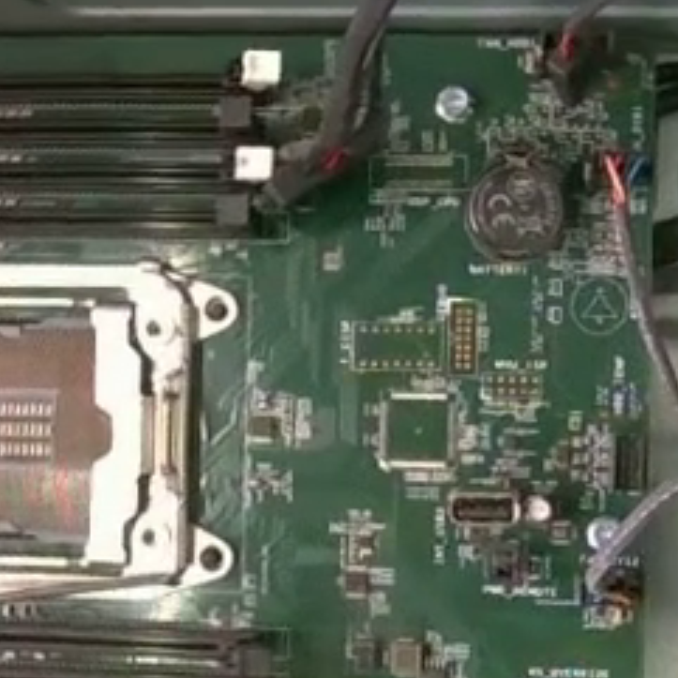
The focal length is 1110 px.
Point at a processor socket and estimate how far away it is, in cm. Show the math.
Position in the image: (12, 403)
Edges: (14, 582), (21, 265)
Size in the image = √((21 - 14)² + (582 - 265)²) = 317 px
Real size ≈ 7.3 cm
Distance = focal length · real size / size in the image = 1110 · 7.3 / 317 = 25.6 cm
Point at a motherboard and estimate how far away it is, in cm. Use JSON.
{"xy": [37, 521], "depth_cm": 25.2}
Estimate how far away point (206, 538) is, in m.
0.250
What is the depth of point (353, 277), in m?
0.249
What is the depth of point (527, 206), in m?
0.241
